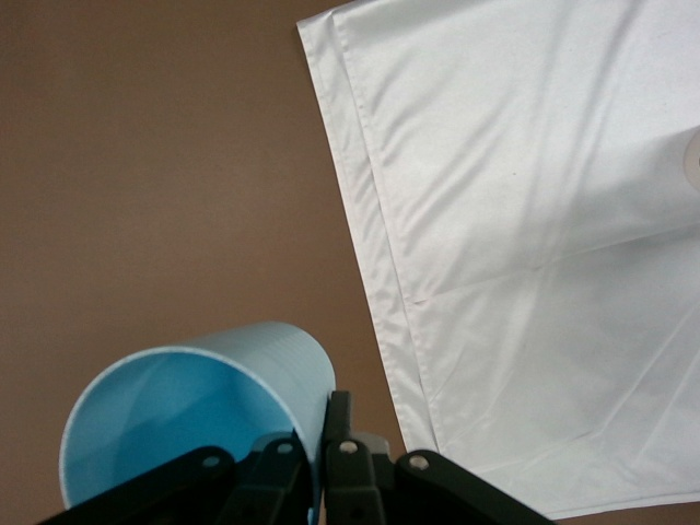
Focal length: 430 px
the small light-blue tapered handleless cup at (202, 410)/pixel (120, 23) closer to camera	The small light-blue tapered handleless cup at (202, 410)
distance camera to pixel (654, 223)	490 mm
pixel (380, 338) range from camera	540 mm
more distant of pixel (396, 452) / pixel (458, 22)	Pixel (396, 452)
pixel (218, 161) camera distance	513 mm
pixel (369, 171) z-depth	502 mm
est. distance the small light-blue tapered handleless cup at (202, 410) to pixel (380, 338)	368 mm
